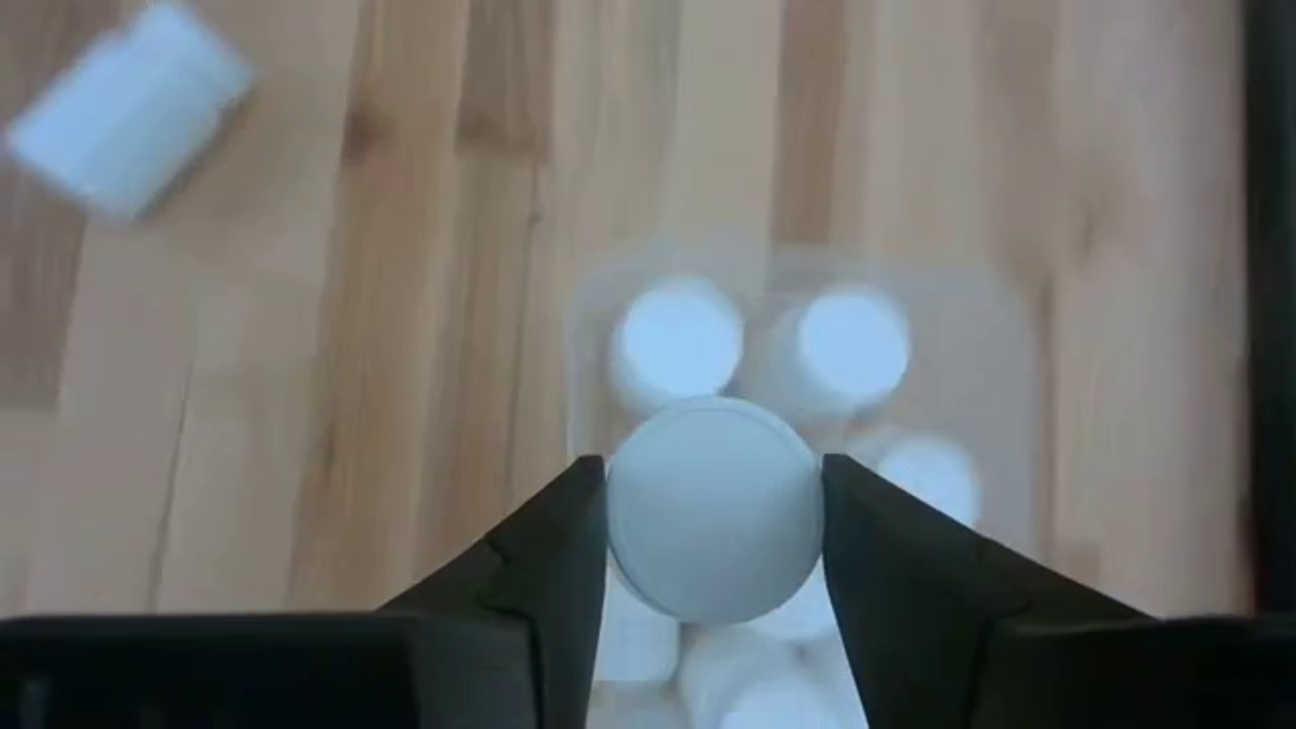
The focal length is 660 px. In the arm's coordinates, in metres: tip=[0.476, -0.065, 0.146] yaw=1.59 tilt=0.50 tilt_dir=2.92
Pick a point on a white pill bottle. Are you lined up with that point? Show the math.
White pill bottle: pixel (713, 509)
Spot straight below the gripper: (714, 481)
Error right in the picture ≈ -0.001 m
Error up in the picture ≈ -0.004 m
Picture right, in the arm's axes = (cos(yaw), sin(yaw)) = (cos(1.59), sin(1.59)) = (-0.019, 1.000)
Picture up, in the arm's axes = (-sin(yaw), cos(yaw)) = (-1.000, -0.019)
Move = error right × picture right + error up × picture up = -0.001 × (-0.019, 1.000) + (-0.004) × (-1.000, -0.019) = (0.004, -0.001) m
New position = tip + move = (0.476, -0.065) + (0.004, -0.001) = (0.480, -0.066) m
Distance to move = √(0.004² + (-0.001)²) = 0.004 m
Lined up (within 0.02 m)? 0.004 < 0.02, so yes
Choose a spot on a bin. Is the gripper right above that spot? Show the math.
Bin: pixel (1015, 322)
Spot straight below the gripper: (714, 481)
Error right in the picture ≈ 0.169 m
Error up in the picture ≈ 0.061 m
Picture right, in the arm's axes = (cos(yaw), sin(yaw)) = (cos(1.59), sin(1.59)) = (-0.019, 1.000)
Picture up, in the arm's axes = (-sin(yaw), cos(yaw)) = (-1.000, -0.019)
Move = error right × picture right + error up × picture up = 0.169 × (-0.019, 1.000) + 0.061 × (-1.000, -0.019) = (-0.064, 0.168) m
New position = tip + move = (0.476, -0.065) + (-0.064, 0.168) = (0.412, 0.103) m
Distance to move = √((-0.064)² + 0.168²) = 0.180 m
Lined up (within 0.02 m)? 0.180 ≥ 0.02, so no
